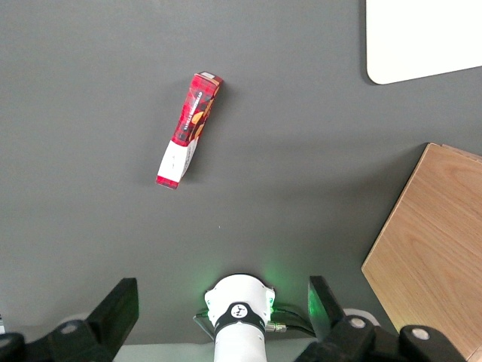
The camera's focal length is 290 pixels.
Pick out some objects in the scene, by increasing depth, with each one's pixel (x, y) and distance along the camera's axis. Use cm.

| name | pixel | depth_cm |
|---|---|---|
| red and white box | [204, 87] | 49.0 |
| white board | [407, 39] | 53.4 |
| wooden box | [424, 266] | 54.3 |

